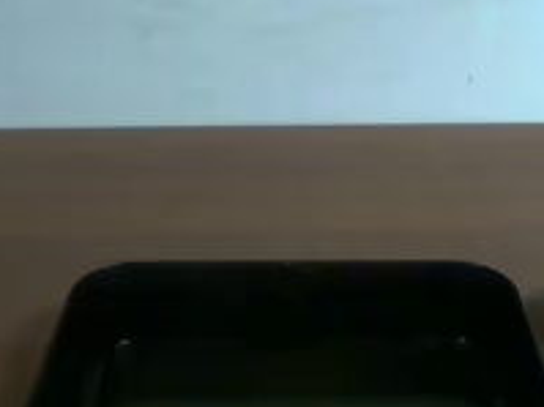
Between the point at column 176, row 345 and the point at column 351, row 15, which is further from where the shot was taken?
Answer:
The point at column 351, row 15.
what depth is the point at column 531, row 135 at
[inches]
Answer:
24.1 inches.
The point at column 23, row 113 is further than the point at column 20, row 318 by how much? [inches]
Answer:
7.8 inches.
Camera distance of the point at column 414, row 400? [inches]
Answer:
14.5 inches.
